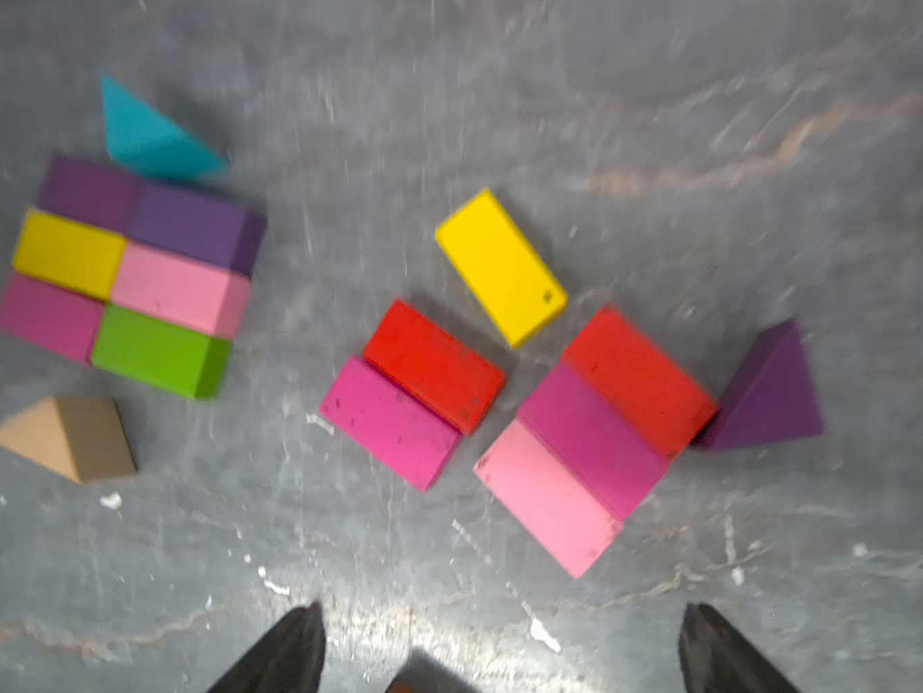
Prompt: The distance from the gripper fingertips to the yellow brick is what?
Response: approximately 0.140 m

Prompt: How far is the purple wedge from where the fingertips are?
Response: approximately 0.129 m

